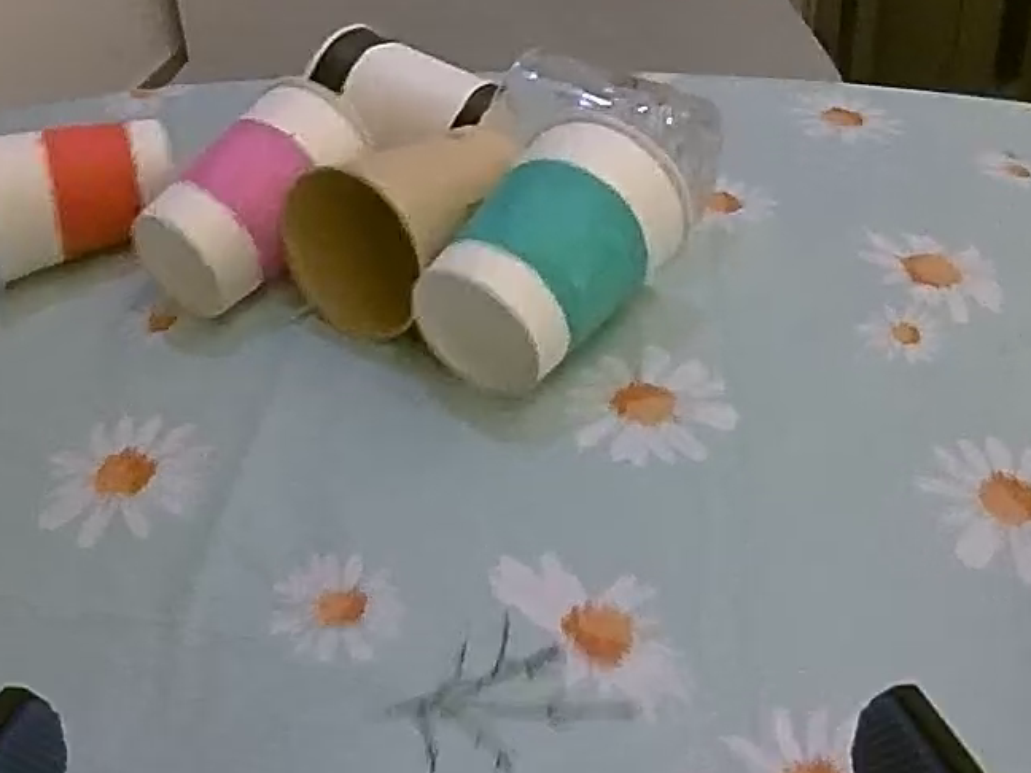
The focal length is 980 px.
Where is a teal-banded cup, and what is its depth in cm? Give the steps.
Location: (589, 210)
Edge pixels: (455, 372), (649, 144)
Size in pixels = sqrt((649 - 455)**2 + (372 - 144)**2) = 299 px
Actual size ~ 11.0 cm
Depth = focal length * actual size / size in pixels = 980 * 11.0 / 299 = 36.1 cm
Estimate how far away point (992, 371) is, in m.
0.34
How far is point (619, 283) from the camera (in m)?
0.34
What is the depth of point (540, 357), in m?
0.32
